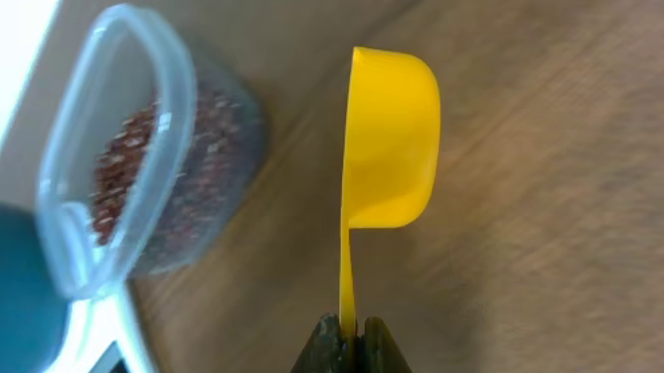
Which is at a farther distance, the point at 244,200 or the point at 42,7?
the point at 42,7

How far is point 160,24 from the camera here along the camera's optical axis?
224 millimetres

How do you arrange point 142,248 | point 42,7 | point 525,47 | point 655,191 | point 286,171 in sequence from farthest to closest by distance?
1. point 42,7
2. point 286,171
3. point 142,248
4. point 525,47
5. point 655,191

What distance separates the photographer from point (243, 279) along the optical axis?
273mm

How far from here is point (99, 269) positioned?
0.761ft

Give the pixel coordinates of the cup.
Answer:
(389, 138)

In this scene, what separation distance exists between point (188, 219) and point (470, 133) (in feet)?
0.532

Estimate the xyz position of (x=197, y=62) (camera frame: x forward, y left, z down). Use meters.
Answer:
(0.235, 0.071, -0.066)

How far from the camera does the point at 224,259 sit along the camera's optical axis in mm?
286

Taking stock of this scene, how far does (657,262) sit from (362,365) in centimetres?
11.7

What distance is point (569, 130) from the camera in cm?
15.7

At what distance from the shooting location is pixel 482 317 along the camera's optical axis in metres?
0.174

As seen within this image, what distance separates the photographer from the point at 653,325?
0.136 metres

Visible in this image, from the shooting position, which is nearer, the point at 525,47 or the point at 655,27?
the point at 655,27

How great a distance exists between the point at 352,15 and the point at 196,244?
168 millimetres

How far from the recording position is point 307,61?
0.818 ft

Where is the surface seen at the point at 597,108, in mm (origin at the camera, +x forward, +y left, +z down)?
(151, -96, -28)

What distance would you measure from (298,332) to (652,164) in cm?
18.3
